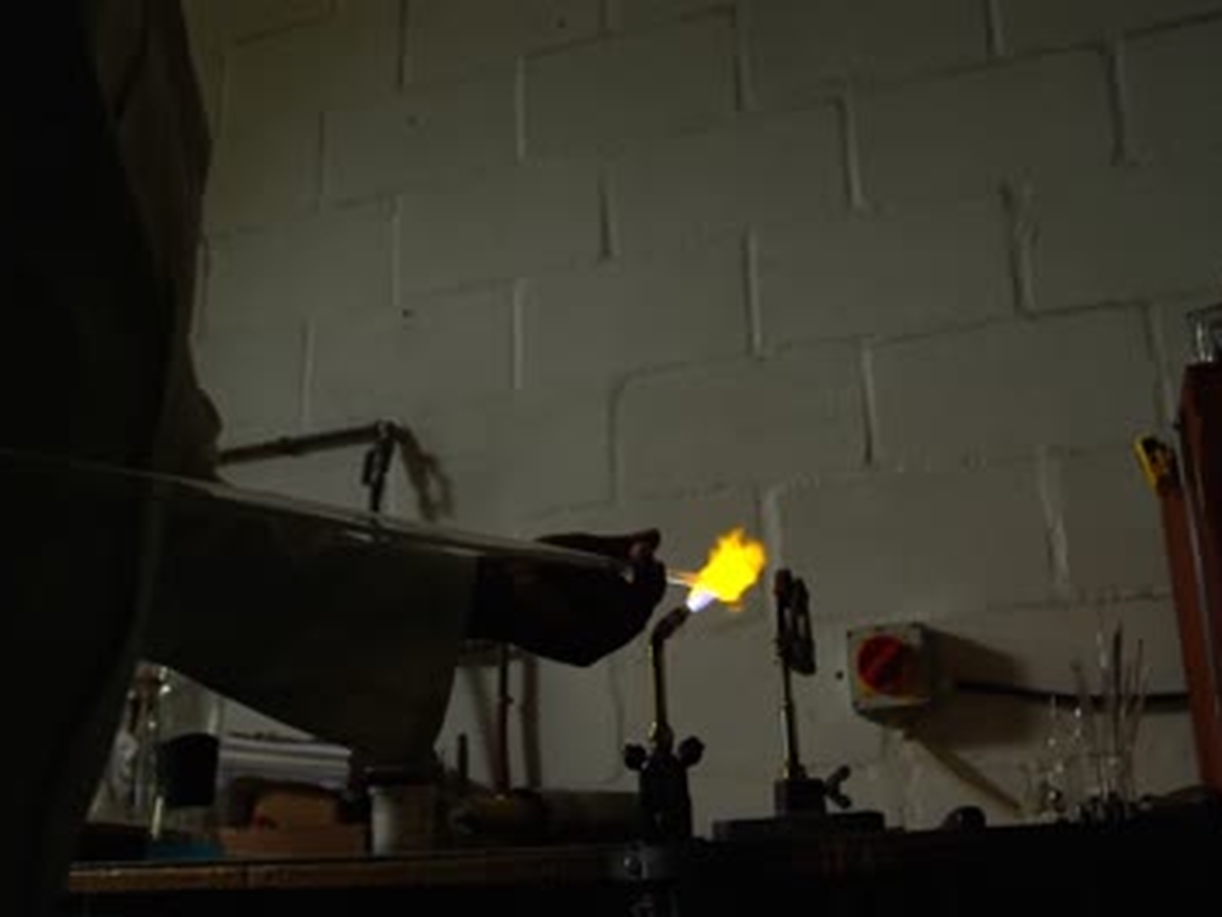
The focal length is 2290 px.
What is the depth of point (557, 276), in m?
3.692
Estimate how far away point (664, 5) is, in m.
3.754
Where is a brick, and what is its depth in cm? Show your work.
Pixel: (1015, 390)
Edges: (876, 408), (1154, 369)
Span in pixels = sqrt((1154 - 876)**2 + (408 - 369)**2) = 281 px
True span ~ 40.7 cm
Depth = focal length * true span / span in pixels = 2290 * 40.7 / 281 = 331.7 cm
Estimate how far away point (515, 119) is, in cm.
383.0
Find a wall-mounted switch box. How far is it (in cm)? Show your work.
Pixel: (890, 668)
Edges: (859, 710), (925, 626)
Span in pixels = sqrt((925 - 859)**2 + (710 - 626)**2) = 107 px
True span ~ 15.0 cm
Depth = focal length * true span / span in pixels = 2290 * 15.0 / 107 = 321.0 cm
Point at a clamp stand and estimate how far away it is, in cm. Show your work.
Pixel: (796, 779)
Edges: (789, 571), (803, 835)
Span in pixels = sqrt((803 - 789)**2 + (835 - 571)**2) = 264 px
True span ~ 31.7 cm
Depth = focal length * true span / span in pixels = 2290 * 31.7 / 264 = 275.0 cm
